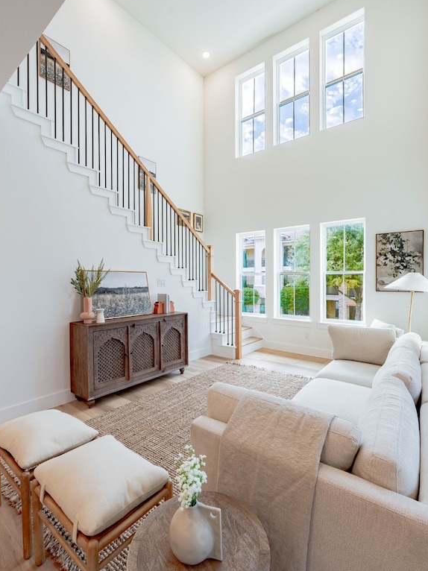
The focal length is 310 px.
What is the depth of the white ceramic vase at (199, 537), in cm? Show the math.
Edges: (198, 501), (197, 564)
Real span ~ 19.0 cm
Span in the image = sqrt((198 - 197)**2 + (564 - 501)**2) = 63 px
Depth = focal length * real span / span in the image = 310 * 19.0 / 63 = 93.5 cm
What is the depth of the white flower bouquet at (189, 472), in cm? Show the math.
Edges: (190, 444), (192, 507)
Real span ~ 19.9 cm
Span in the image = sqrt((192 - 190)**2 + (507 - 444)**2) = 63 px
Depth = focal length * real span / span in the image = 310 * 19.9 / 63 = 97.9 cm
